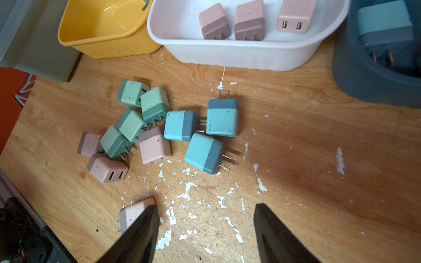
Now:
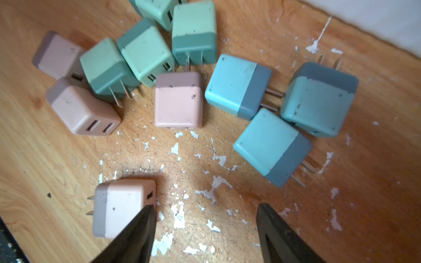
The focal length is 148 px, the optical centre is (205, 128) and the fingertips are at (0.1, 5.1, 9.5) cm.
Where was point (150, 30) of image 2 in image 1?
[131, 113]
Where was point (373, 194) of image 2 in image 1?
[278, 159]
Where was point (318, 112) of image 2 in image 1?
[220, 125]
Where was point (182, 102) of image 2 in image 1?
[153, 145]
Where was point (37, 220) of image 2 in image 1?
[93, 250]
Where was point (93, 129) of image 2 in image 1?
[113, 177]
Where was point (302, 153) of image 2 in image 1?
[217, 150]
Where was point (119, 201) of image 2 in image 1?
[132, 214]
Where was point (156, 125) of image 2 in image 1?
[143, 163]
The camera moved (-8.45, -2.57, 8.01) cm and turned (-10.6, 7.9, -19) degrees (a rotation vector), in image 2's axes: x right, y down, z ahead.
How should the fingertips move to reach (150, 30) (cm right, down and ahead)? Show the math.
Match in image 1: (131, 113)
Lens distortion: small
With the camera's turn undone = (131, 113) rotated by (10.6, -7.9, 19) degrees = (114, 52)
Shift in x = 114 - 150 = -36 px
Pixels from centre = 114 - 205 = -91 px
Depth = (focal length · move right - pixels from centre · move ahead) / shift = (148 · (-8.45) - (-91) · 8.01) / (-36) = (-1250.6 - (-728.91)) / (-36) = -521.69 / (-36) = 14.5 cm
Right of the camera ≈ -5.4 cm
Down from the camera ≈ -8.9 cm
From the fingertips = (right, down, depth) - fingertips = (-5.4, -8.9, 14.5) - (0.1, 5.1, 9.5) = (-5.5, -14.0, 5.0) cm
Between the fingers? no
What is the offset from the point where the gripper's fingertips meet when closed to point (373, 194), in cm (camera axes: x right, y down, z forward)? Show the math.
Match in image 1: (278, 159)
Lens distortion: small
With the camera's turn undone = (278, 159) rotated by (10.6, -7.9, 19) degrees = (244, 148)
Shift in x = 244 - 373 = -129 px
Pixels from centre = 244 - 205 = 39 px
Depth = (focal length · move right - pixels from centre · move ahead) / shift = (148 · (-8.45) - 39 · 8.01) / (-129) = (-1250.6 - 312.39) / (-129) = -1562.99 / (-129) = 12.1 cm
Right of the camera ≈ 13.8 cm
Down from the camera ≈ 5.1 cm
From the fingertips = (right, down, depth) - fingertips = (13.8, 5.1, 12.1) - (0.1, 5.1, 9.5) = (13.7, 0.0, 2.6) cm
Between the fingers? no
